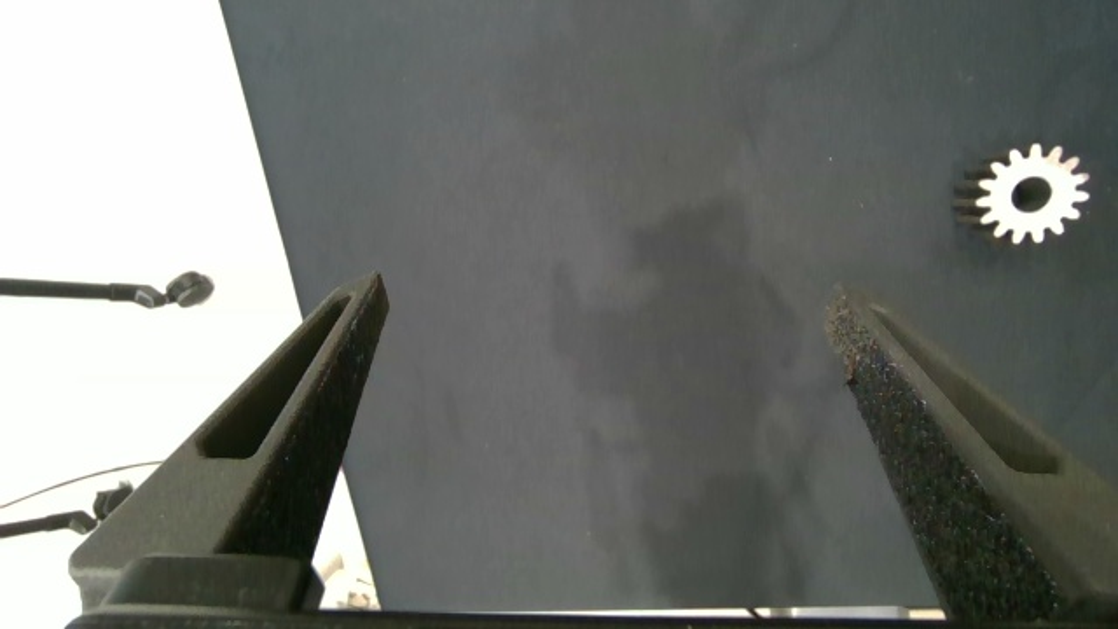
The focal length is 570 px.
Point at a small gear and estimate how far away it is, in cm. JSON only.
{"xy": [1019, 194], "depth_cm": 25.9}
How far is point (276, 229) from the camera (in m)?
0.359
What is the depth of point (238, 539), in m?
0.068
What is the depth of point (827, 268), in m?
0.293
